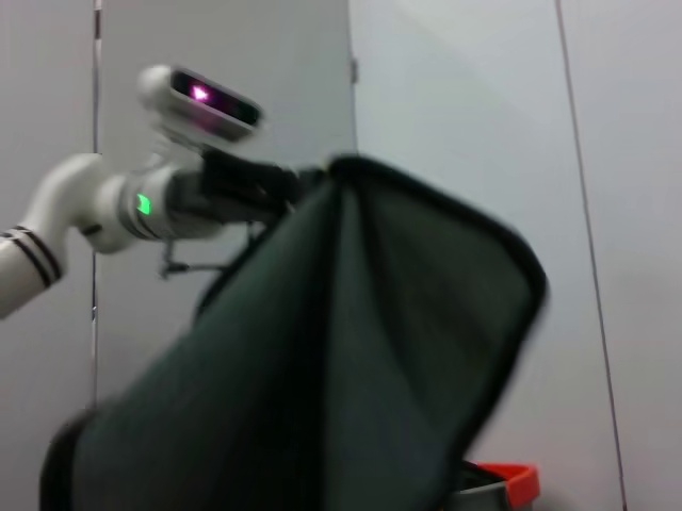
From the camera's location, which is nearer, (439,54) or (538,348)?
(538,348)

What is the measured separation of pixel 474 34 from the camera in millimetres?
861

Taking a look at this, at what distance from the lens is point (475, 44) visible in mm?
858

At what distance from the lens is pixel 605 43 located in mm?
711

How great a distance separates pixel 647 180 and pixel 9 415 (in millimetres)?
748

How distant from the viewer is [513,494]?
0.600m

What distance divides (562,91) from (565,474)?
43.3cm

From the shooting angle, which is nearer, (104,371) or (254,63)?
(104,371)

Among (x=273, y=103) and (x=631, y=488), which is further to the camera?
(x=273, y=103)

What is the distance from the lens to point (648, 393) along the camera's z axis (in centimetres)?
64.7

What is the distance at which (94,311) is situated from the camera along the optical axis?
81.9cm

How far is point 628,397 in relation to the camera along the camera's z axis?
2.171ft

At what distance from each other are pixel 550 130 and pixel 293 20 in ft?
1.546

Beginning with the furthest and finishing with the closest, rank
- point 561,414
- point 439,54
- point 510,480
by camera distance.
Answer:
1. point 439,54
2. point 561,414
3. point 510,480

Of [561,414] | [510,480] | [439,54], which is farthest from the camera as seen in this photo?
[439,54]

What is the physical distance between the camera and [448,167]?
881 millimetres

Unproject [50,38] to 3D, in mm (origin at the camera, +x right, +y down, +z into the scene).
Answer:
(-391, -288, 856)

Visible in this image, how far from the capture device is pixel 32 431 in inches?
29.89

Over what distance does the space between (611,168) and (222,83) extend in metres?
0.554

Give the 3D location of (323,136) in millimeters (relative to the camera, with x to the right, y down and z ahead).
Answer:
(-39, -190, 1012)

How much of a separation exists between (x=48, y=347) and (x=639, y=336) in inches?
26.26

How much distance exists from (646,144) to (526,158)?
14.7 cm

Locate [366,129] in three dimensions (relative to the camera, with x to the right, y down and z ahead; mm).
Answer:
(28, -204, 1025)
